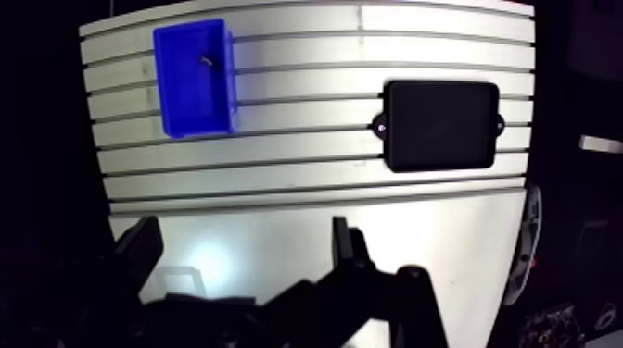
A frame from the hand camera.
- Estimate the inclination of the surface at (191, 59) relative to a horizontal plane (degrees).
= 1
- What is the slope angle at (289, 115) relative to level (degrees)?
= 0
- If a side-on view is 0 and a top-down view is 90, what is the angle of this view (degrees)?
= 73
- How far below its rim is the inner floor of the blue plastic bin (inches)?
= 3
